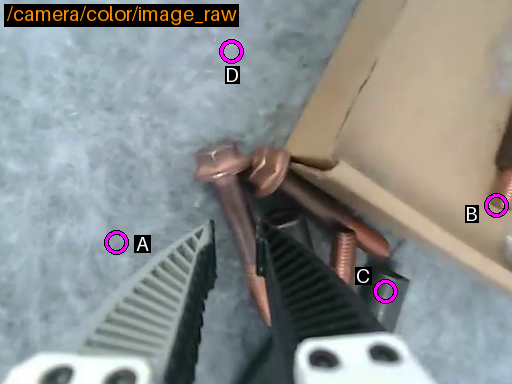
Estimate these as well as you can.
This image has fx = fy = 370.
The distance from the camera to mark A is thirteen centimetres.
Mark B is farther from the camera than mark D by three centimetres.
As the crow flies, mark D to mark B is thirteen centimetres.
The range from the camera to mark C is fifteen centimetres.
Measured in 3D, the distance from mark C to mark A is ten centimetres.
